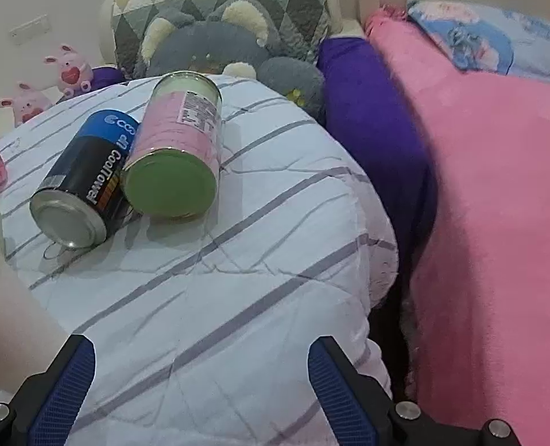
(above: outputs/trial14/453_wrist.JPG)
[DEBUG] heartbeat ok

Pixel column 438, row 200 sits 52 cm from the camera.
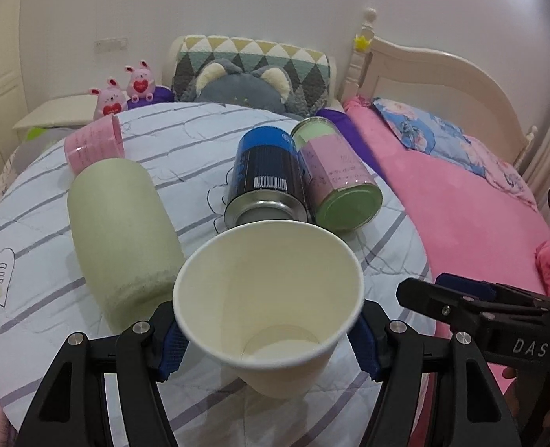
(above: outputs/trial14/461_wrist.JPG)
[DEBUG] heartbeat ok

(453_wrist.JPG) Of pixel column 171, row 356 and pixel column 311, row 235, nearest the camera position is pixel column 171, row 356.
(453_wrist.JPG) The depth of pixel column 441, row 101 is 61 cm.
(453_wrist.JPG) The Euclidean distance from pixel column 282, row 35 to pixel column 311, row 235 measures 81 cm.
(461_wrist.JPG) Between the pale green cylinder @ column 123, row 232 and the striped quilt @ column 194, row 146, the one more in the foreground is the pale green cylinder.
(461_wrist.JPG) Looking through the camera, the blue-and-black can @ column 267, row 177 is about 17 cm away.
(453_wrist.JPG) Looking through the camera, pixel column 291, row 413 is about 16 cm away.
